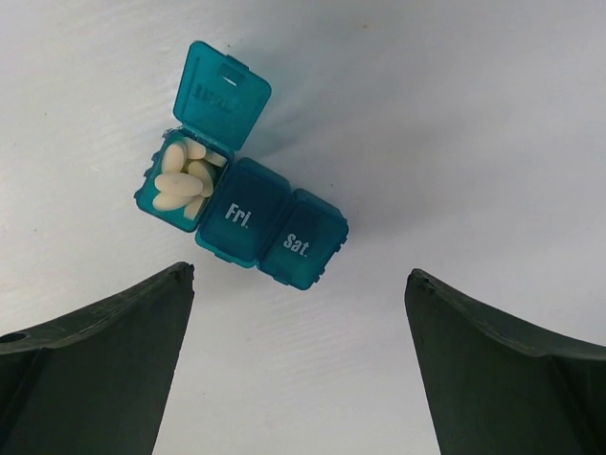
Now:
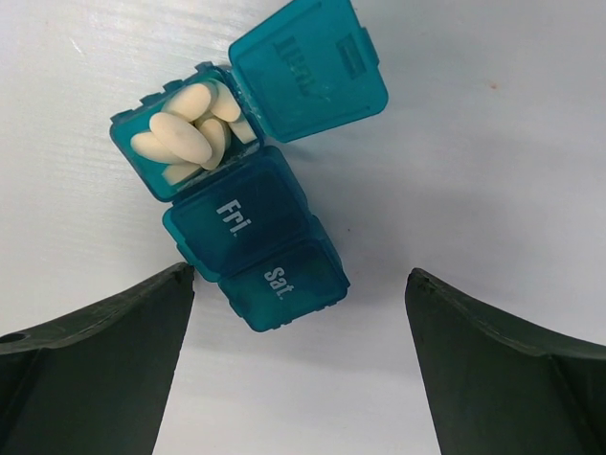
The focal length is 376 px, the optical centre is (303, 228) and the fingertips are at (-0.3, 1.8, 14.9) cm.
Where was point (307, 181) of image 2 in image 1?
[281, 168]
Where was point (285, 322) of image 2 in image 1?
[320, 272]
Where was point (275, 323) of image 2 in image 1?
[313, 276]
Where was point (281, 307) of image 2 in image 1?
[310, 261]
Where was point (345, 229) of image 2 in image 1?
[328, 186]
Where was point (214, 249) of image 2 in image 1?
[241, 244]
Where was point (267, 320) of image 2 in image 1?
[307, 277]
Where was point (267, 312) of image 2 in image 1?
[304, 271]
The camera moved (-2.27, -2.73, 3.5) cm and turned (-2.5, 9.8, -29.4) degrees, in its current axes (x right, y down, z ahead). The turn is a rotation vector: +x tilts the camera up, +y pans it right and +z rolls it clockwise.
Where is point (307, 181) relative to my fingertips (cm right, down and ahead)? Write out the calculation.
Match in image 1: (281, 168)
Lens distortion: small
With the camera's turn undone = (281, 168) rotated by (2.5, -9.8, 29.4) degrees = (255, 131)
Shift in x = 255 - 307 = -52 px
Pixels from centre = 255 - 303 = -48 px
Depth = (focal length · move right - pixels from centre · move ahead) / shift = (376 · (-2.27) - (-48) · 3.5) / (-52) = (-853.52 - (-168)) / (-52) = -685.52 / (-52) = 13.2 cm
Right of the camera = (x - centre x) · depth / focal length = (307 - 303) · 13.2 / 376 = 0.1 cm
Down from the camera = (y - centre y) · depth / focal length = (181 - 228) · 13.2 / 376 = -1.6 cm
From the fingertips = (right, down, depth) - fingertips = (0.1, -1.6, 13.2) - (-0.3, 1.8, 14.9) = (0.4, -3.4, -1.7) cm
Is that point where the fingertips would close? no
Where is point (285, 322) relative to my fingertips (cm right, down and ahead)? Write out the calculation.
Match in image 1: (320, 272)
Lens distortion: small
With the camera's turn undone = (320, 272) rotated by (2.5, -9.8, 29.4) degrees = (238, 243)
Shift in y = 243 - 322 = -79 px
Pixels from centre = 243 - 228 = 15 px
Depth = (focal length · move down - pixels from centre · move ahead) / shift = (376 · (-2.73) - 15 · 3.5) / (-79) = (-1026.48 - 52.5) / (-79) = -1078.98 / (-79) = 13.7 cm
Right of the camera = (x - centre x) · depth / focal length = (285 - 303) · 13.7 / 376 = -0.7 cm
Down from the camera = (y - centre y) · depth / focal length = (322 - 228) · 13.7 / 376 = 3.4 cm
From the fingertips = (right, down, depth) - fingertips = (-0.7, 3.4, 13.7) - (-0.3, 1.8, 14.9) = (-0.4, 1.6, -1.2) cm
Is that point where the fingertips would close? yes
